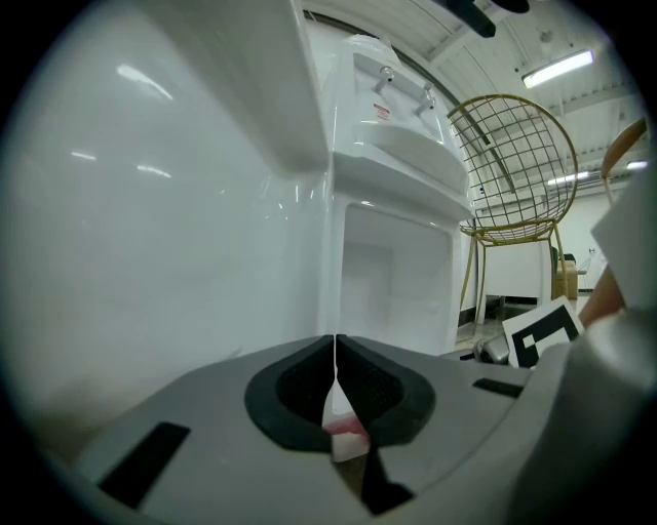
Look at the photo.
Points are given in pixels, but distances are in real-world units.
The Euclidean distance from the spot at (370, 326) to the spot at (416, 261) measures 19.1 cm.
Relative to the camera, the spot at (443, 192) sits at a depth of 17.8 cm.
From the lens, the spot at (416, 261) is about 32.5 cm away.
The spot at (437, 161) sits 15.5 cm from the camera.
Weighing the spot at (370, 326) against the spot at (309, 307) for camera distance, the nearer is the spot at (309, 307).
